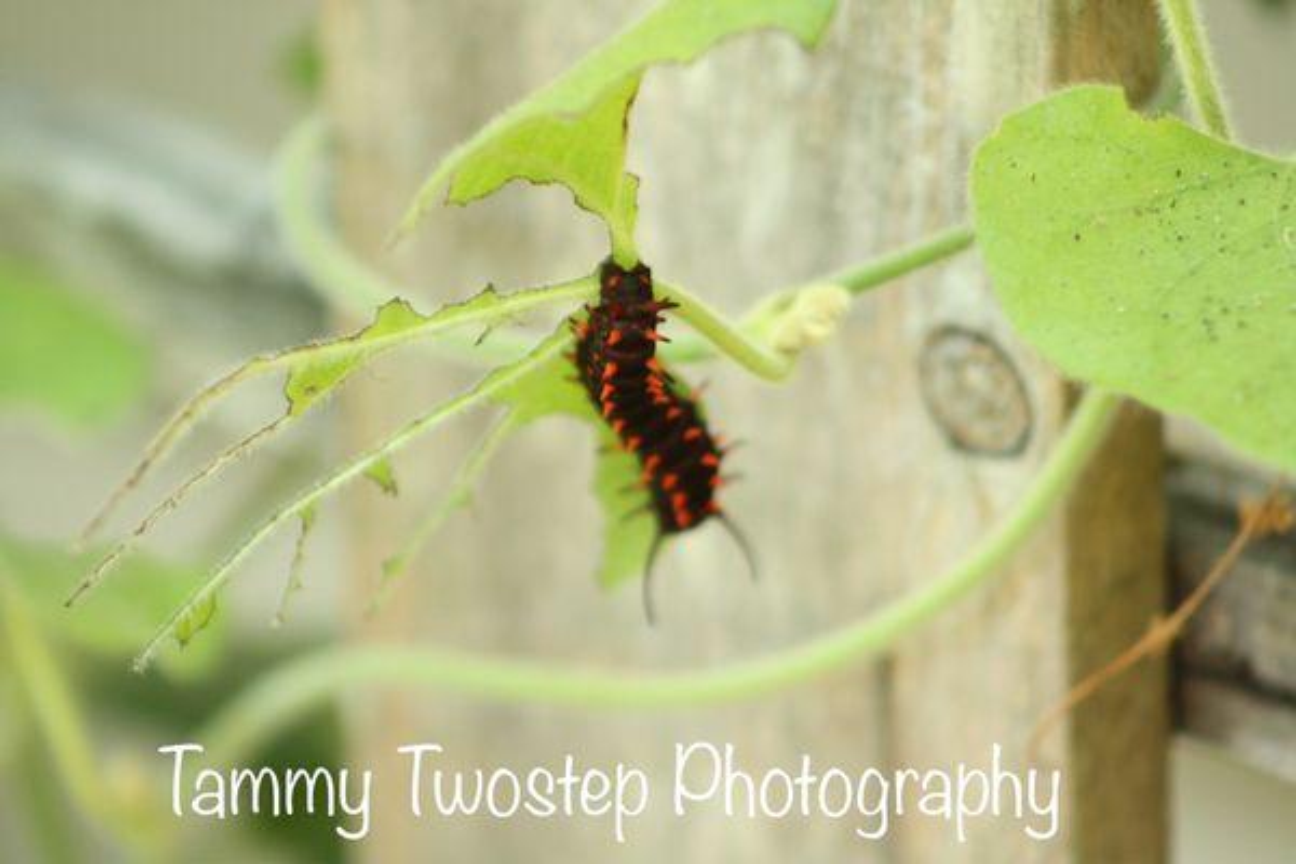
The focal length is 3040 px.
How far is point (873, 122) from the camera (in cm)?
36.8
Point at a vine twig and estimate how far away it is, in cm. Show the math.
Location: (653, 687)
Edges: (212, 746), (1100, 441)
Span in pixels = √((1100 − 212)² + (746 − 441)²) = 939 px
Real span ≈ 13.1 cm
Depth = focal length × real span / span in pixels = 3040 × 13.1 / 939 = 42.4 cm
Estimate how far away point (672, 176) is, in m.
0.414
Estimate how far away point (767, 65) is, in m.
0.386
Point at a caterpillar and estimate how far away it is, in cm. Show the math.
Location: (651, 407)
Edges: (603, 264), (754, 575)
Span in pixels = √((754 − 603)² + (575 − 264)²) = 346 px
Real span ≈ 3.7 cm
Depth = focal length × real span / span in pixels = 3040 × 3.7 / 346 = 32.5 cm
